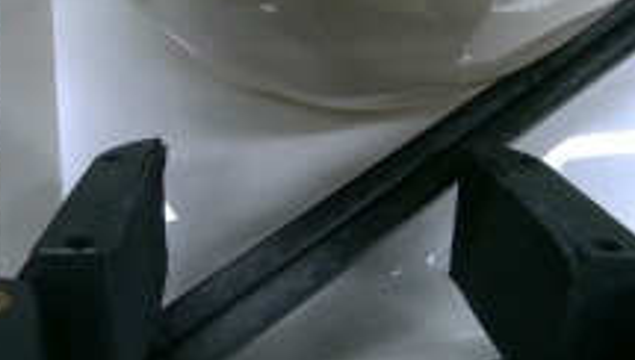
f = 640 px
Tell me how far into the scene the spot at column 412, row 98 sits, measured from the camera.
9.7 centimetres
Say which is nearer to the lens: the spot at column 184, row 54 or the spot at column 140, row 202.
The spot at column 140, row 202
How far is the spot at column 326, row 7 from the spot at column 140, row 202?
3.4 centimetres
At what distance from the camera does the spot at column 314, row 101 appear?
10.3 centimetres
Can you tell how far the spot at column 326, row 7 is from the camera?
7.7 centimetres
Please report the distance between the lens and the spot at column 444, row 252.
12.7 centimetres
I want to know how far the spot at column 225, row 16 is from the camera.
8.6 centimetres
